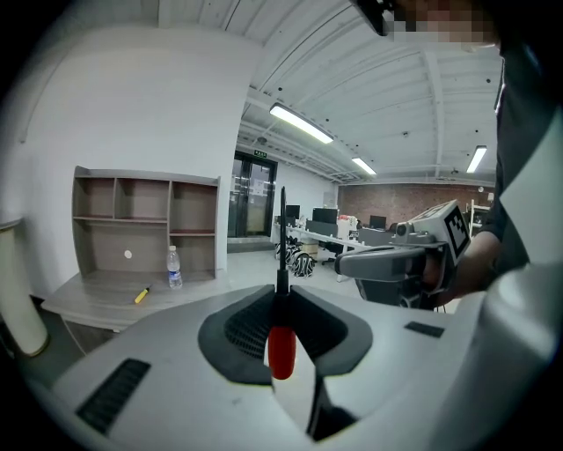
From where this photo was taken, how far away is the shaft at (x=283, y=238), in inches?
4.4 in
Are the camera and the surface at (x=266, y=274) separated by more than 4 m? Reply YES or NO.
NO
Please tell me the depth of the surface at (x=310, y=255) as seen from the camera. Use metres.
3.010 m
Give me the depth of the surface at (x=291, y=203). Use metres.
4.229 m
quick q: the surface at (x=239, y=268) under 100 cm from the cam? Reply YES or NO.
NO
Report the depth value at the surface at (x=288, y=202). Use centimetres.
418.5 cm
